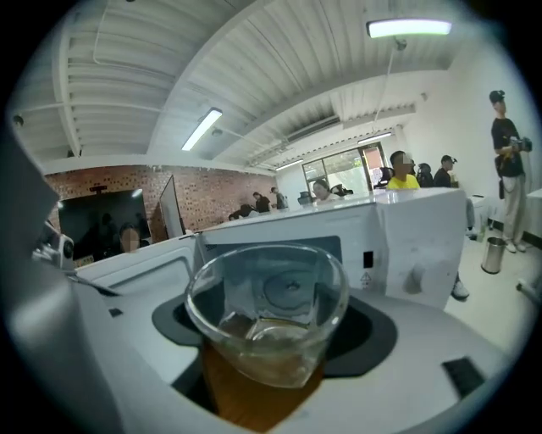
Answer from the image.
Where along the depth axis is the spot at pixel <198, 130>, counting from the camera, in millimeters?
Depth: 1718mm.

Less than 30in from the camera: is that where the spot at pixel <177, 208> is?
no

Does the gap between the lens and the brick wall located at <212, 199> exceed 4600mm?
no

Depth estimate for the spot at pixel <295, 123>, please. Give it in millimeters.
I'd estimate 2882mm.

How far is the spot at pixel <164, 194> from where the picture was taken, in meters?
Estimated at 1.796m.

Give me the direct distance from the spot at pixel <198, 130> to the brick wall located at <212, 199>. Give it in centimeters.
About 186.0cm apart.

